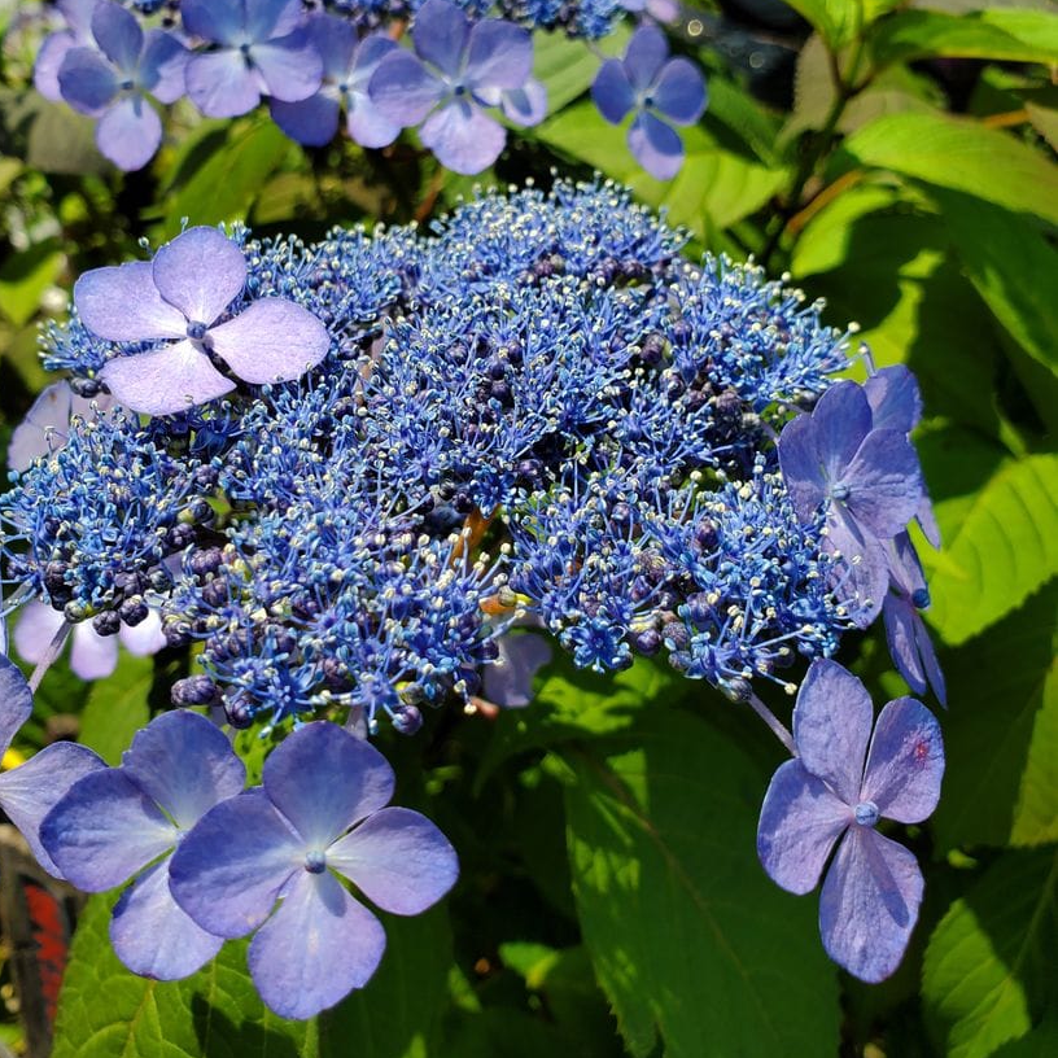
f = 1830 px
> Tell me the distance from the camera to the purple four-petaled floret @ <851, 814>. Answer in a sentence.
I'd say 23.1cm.
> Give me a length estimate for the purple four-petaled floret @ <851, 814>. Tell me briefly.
About 3.9cm, I think.
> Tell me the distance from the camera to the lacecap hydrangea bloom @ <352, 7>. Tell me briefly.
Estimated at 34.6cm.
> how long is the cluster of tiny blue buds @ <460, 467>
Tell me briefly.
Around 11.7cm long.
